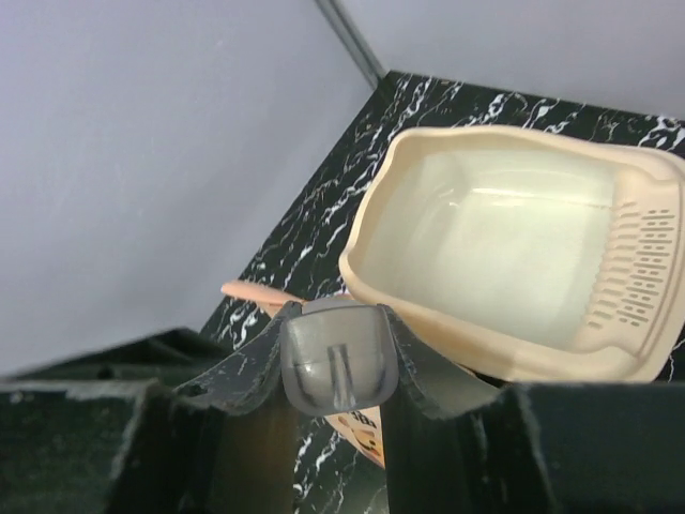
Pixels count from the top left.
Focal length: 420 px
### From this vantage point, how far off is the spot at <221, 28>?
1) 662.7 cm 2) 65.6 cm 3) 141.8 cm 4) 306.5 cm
2

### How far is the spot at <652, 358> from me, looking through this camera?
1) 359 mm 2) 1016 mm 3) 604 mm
1

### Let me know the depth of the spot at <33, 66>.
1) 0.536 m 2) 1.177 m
1

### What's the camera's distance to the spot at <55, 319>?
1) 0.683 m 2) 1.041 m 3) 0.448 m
1

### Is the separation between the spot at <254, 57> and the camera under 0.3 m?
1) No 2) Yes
1

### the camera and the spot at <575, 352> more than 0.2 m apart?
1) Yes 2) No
1

